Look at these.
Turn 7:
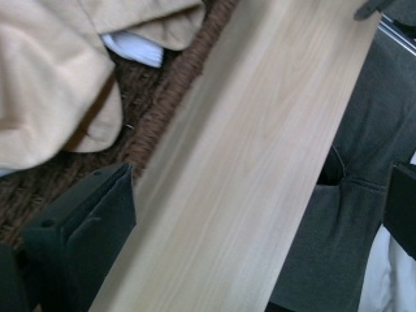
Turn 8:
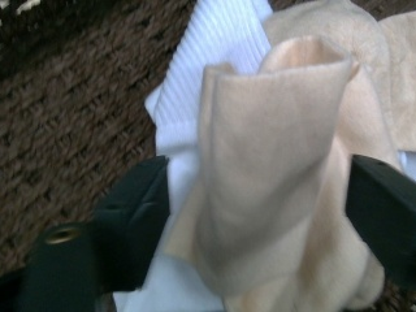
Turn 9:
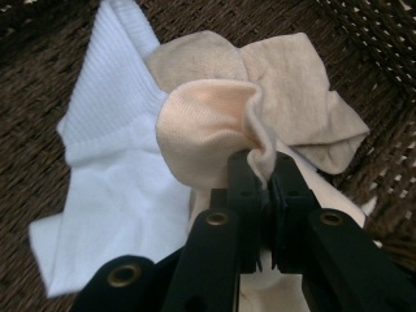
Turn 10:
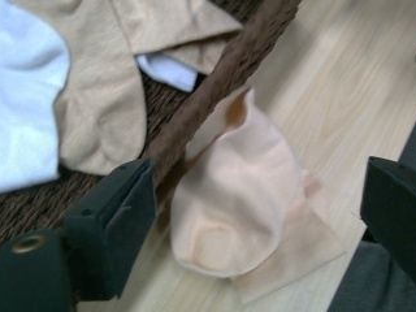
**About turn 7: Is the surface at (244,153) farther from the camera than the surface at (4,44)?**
Yes

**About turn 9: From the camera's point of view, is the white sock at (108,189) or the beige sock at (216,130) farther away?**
The white sock

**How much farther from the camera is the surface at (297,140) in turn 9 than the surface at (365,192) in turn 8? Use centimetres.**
12.2 cm

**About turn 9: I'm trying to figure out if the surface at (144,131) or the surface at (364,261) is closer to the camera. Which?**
The surface at (364,261)

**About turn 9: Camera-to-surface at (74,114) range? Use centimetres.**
17.9 cm

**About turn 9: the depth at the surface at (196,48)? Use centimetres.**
18.9 cm

